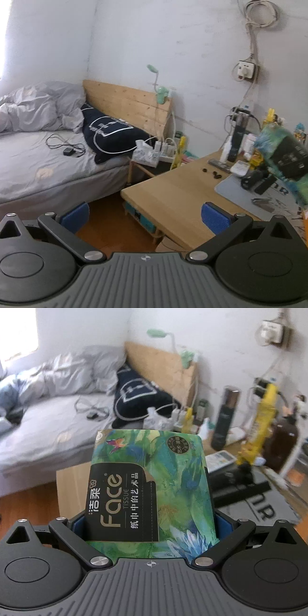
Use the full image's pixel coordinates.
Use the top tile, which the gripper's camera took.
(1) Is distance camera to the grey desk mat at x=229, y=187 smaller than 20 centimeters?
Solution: no
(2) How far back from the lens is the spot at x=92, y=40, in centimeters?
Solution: Roughly 166.7 centimeters.
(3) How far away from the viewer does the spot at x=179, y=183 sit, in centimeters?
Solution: Close to 40.7 centimeters.
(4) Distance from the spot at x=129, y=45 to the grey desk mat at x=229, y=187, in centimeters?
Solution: It comes to 138.8 centimeters.
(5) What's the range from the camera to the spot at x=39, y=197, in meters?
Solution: Its depth is about 0.762 meters.
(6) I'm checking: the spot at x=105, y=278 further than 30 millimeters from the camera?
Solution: yes
